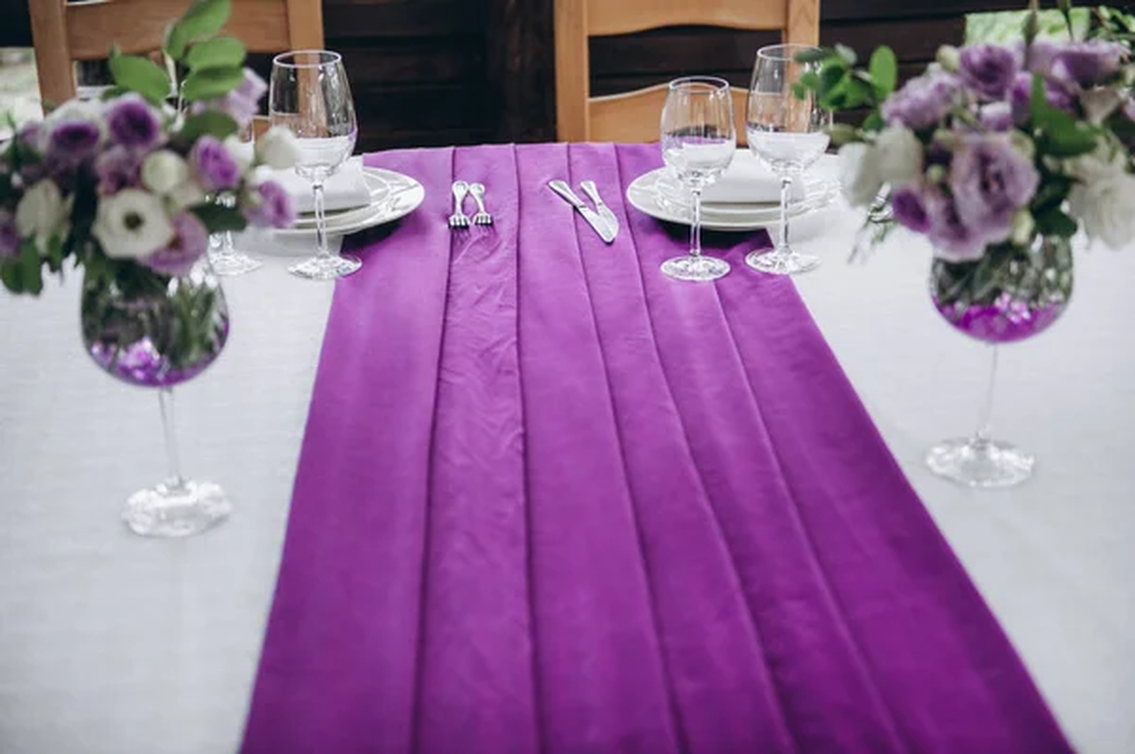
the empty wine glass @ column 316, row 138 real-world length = 0.22 m.
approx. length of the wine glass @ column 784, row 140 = 0.22 m.
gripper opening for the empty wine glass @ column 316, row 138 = 0.08 m.
